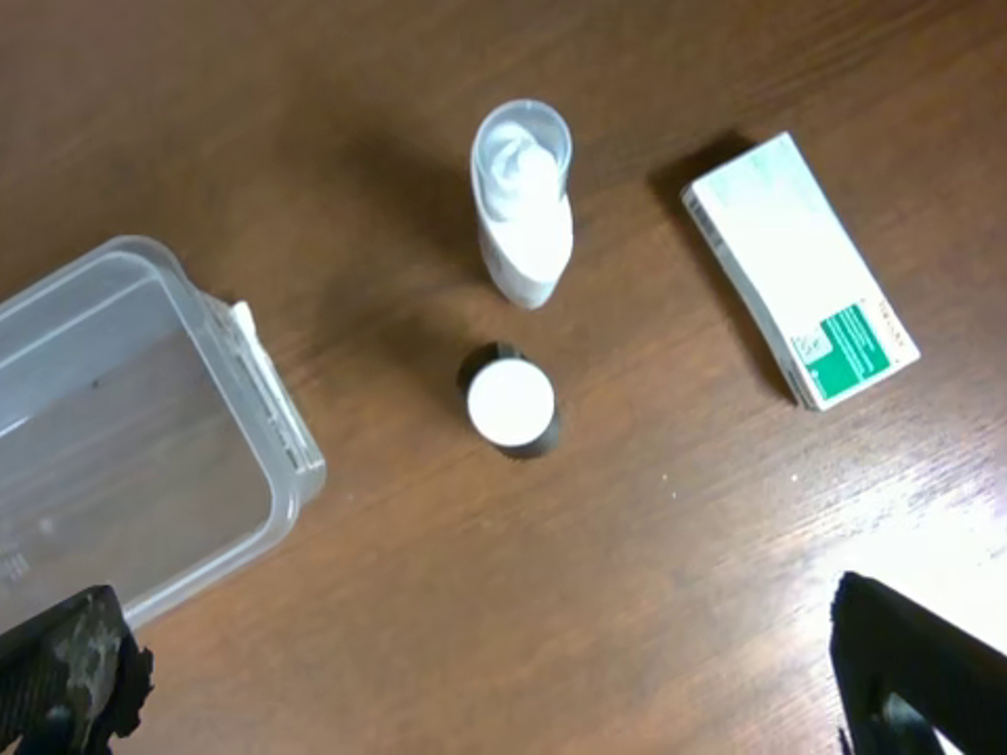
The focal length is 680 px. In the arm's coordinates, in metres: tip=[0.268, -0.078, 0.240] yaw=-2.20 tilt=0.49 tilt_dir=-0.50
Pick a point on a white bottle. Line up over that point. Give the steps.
White bottle: at (523, 210)
Where the gripper would land: (487, 470)
Error right in the picture ≈ 0.014 m
Error up in the picture ≈ 0.099 m
Picture right, in the arm's axes = (cos(yaw), sin(yaw)) = (cos(-2.20), sin(-2.20)) = (-0.589, -0.808)
Picture up, in the arm's axes = (-sin(yaw), cos(yaw)) = (0.808, -0.589)
Move = error right × picture right + error up × picture up = 0.014 × (-0.589, -0.808) + 0.099 × (0.808, -0.589) = (0.072, -0.070) m
Target = tip + move = (0.268, -0.078) + (0.072, -0.070) = (0.340, -0.148) m
Distance to move = √(0.072² + (-0.070)²) = 0.100 m
Lined up before the move (within 0.02 m)? 0.100 ≥ 0.02, so no
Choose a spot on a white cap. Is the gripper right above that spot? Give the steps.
White cap: at (508, 403)
Where the gripper would land: (487, 470)
Error right in the picture ≈ 0.009 m
Error up in the picture ≈ 0.033 m
Picture right, in the arm's axes = (cos(yaw), sin(yaw)) = (cos(-2.20), sin(-2.20)) = (-0.589, -0.808)
Picture up, in the arm's axes = (-sin(yaw), cos(yaw)) = (0.808, -0.589)
Move = error right × picture right + error up × picture up = 0.009 × (-0.589, -0.808) + 0.033 × (0.808, -0.589) = (0.021, -0.027) m
Target = tip + move = (0.268, -0.078) + (0.021, -0.027) = (0.289, -0.105) m
Distance to move = √(0.021² + (-0.027)²) = 0.034 m
Lined up (within 0.02 m)? 0.034 ≥ 0.02, so no
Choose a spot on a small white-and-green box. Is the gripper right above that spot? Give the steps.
Small white-and-green box: at (802, 298)
Where the gripper would land: (487, 470)
Error right in the picture ≈ 0.144 m
Error up in the picture ≈ 0.084 m
Picture right, in the arm's axes = (cos(yaw), sin(yaw)) = (cos(-2.20), sin(-2.20)) = (-0.589, -0.808)
Picture up, in the arm's axes = (-sin(yaw), cos(yaw)) = (0.808, -0.589)
Move = error right × picture right + error up × picture up = 0.144 × (-0.589, -0.808) + 0.084 × (0.808, -0.589) = (-0.017, -0.166) m
Target = tip + move = (0.268, -0.078) + (-0.017, -0.166) = (0.251, -0.244) m
Distance to move = √((-0.017)² + (-0.166)²) = 0.167 m
Lined up (within 0.02 m)? 0.167 ≥ 0.02, so no
